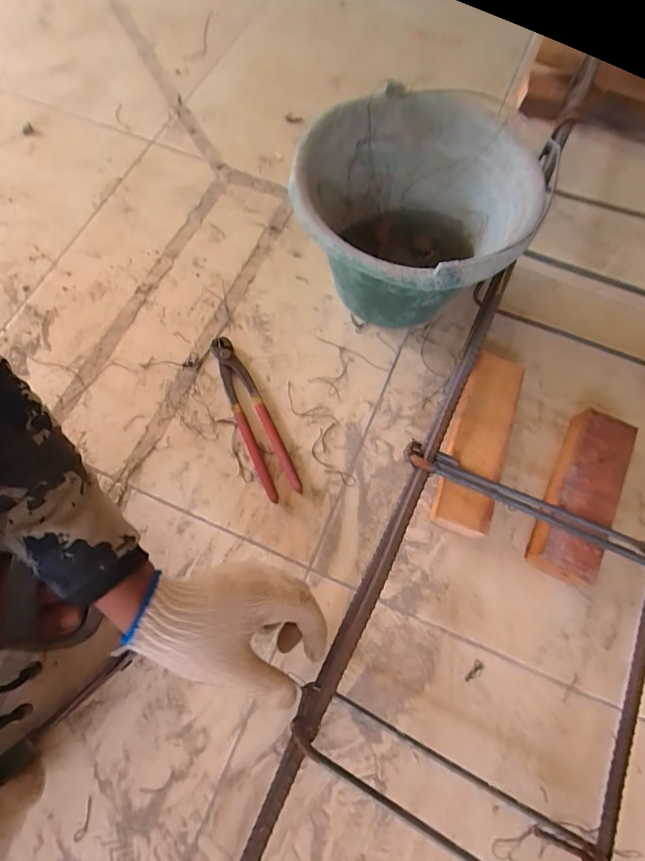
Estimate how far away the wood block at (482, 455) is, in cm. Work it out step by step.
Edges: (495, 354), (455, 531)
Actual span ≈ 21.9 cm
Span in pixels = √((495 − 455)² + (531 − 354)²) = 181 px
Focal length ≈ 410 px
Depth = focal length × actual span / span in pixels = 410 × 21.9 / 181 = 49.6 cm
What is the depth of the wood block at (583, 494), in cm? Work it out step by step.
Edges: (608, 415), (558, 578)
Actual span ≈ 19.8 cm
Span in pixels = √((608 − 558)² + (578 − 415)²) = 170 px
Depth = focal length × actual span / span in pixels = 410 × 19.8 / 170 = 47.8 cm
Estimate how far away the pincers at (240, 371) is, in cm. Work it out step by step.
Edges: (223, 336), (294, 490)
Actual span ≈ 21.3 cm
Span in pixels = √((294 − 223)² + (490 − 336)²) = 170 px
Depth = focal length × actual span / span in pixels = 410 × 21.3 / 170 = 51.4 cm
